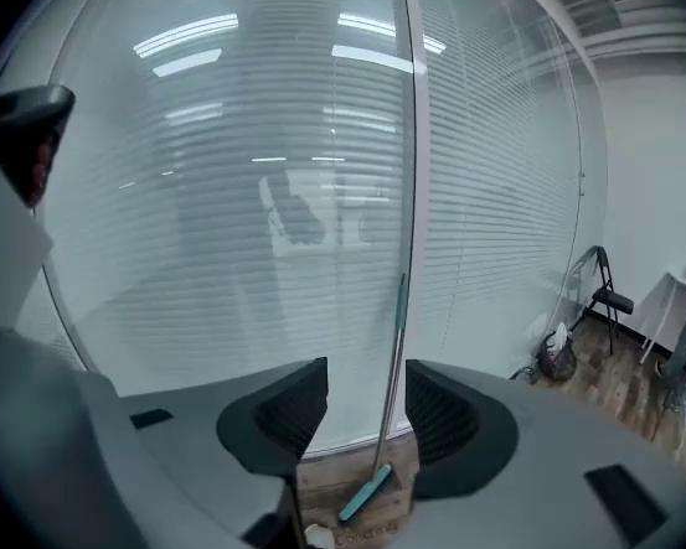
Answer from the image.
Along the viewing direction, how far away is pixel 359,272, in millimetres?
401 millimetres

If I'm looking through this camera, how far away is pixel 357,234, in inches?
14.6 inches

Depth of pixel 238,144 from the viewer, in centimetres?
27.5 centimetres

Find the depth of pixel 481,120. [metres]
0.310 metres

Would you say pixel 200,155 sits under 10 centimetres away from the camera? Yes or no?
no

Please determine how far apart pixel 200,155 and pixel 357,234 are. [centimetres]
34.3 centimetres

